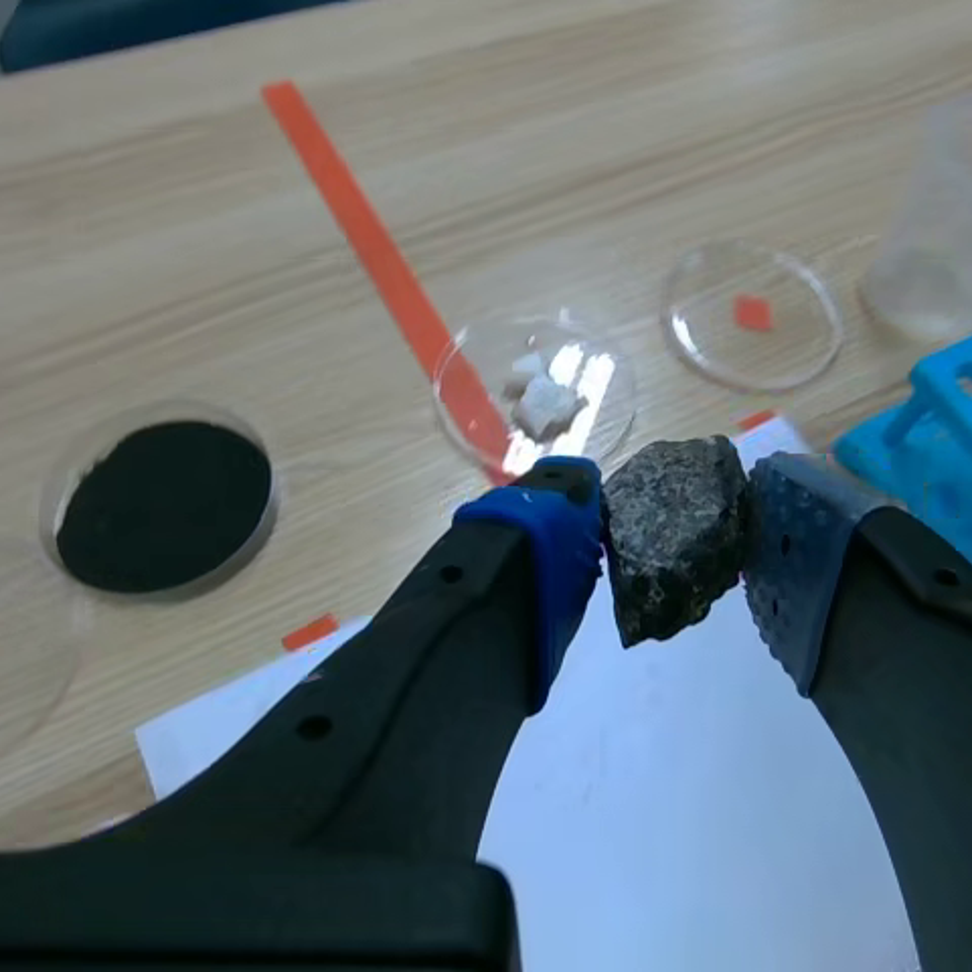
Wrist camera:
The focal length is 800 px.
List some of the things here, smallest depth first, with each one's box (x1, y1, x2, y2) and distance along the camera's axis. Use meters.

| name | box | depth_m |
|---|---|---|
| white paper sheet | [138, 581, 917, 972] | 0.290 |
| orange tape strip | [281, 614, 338, 652] | 0.307 |
| black powder | [57, 421, 271, 593] | 0.324 |
| white chunk | [512, 375, 585, 441] | 0.353 |
| white chunk | [504, 352, 545, 399] | 0.364 |
| clear petri dish | [433, 316, 636, 476] | 0.371 |
| orange tape strip | [261, 81, 508, 456] | 0.383 |
| clear petri dish | [662, 241, 842, 391] | 0.409 |
| orange tape strip | [733, 294, 774, 332] | 0.411 |

